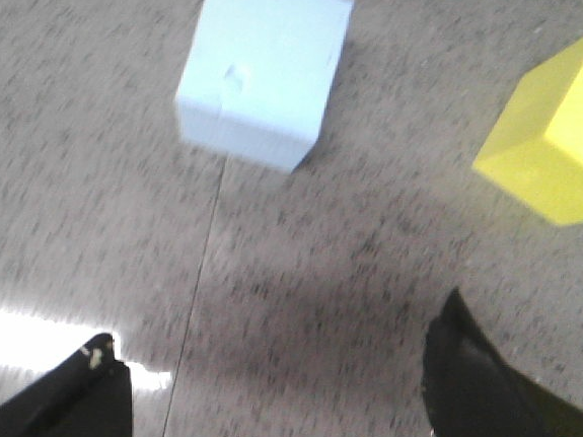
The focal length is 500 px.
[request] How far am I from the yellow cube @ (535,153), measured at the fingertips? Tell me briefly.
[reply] roughly 17.8 centimetres
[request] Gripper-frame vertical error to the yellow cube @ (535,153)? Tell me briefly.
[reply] Move the gripper 2.2 centimetres up.
